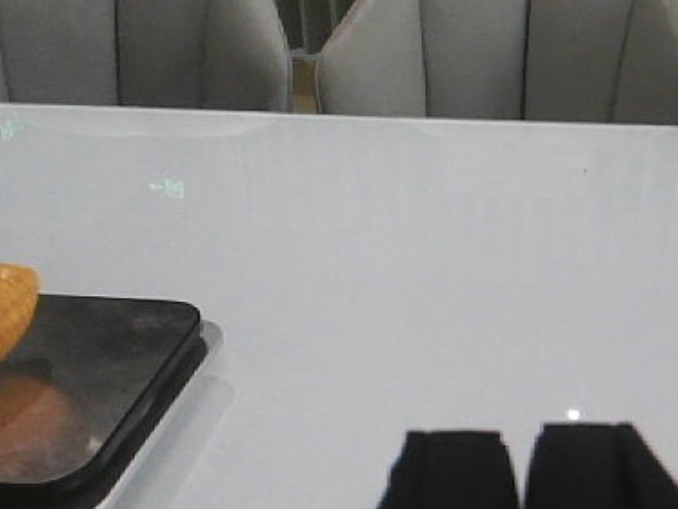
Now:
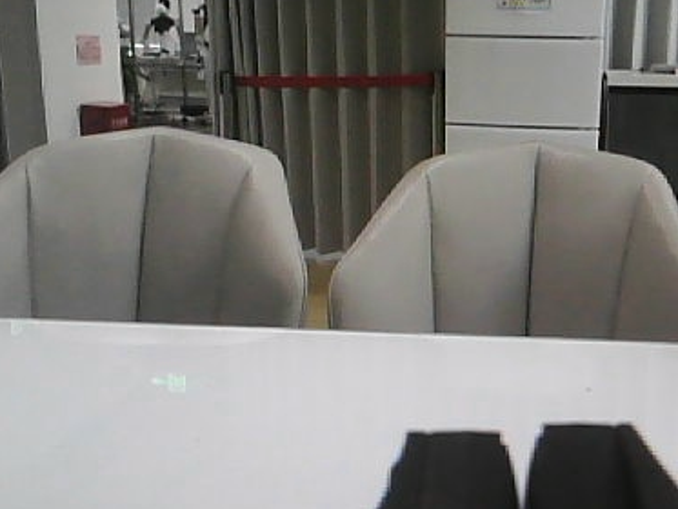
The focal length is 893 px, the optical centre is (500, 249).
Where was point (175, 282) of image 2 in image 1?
[153, 67]
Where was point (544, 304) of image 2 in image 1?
[540, 86]
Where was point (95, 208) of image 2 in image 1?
out of view
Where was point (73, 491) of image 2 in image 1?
[59, 265]
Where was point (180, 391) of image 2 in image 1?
[164, 171]
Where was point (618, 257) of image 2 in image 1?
[619, 39]
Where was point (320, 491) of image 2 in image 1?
[312, 266]
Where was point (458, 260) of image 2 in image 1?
[450, 44]
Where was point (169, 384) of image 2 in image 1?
[152, 164]
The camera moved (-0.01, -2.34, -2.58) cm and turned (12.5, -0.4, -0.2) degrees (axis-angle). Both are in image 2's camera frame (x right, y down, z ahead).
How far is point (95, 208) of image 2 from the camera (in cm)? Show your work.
Match in image 1: out of view, so can't triangulate
Depth ≈ 121.6 cm
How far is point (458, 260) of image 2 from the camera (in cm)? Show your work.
Match in image 1: (450, 44)
Lens distortion: small
Without the rotation = (450, 44) rotated by (-12.5, 0.4, 0.2) degrees = (458, 242)
Shift in y = 242 - 260 = -18 px
Pixels from centre = 242 - 249 = -7 px
Depth = (focal length · move down - pixels from centre · move ahead) / shift = (893 · (-2.34) - (-7) · (-2.58)) / (-18) = (-2089.62 - 18.06) / (-18) = -2107.68 / (-18) = 117.1 cm
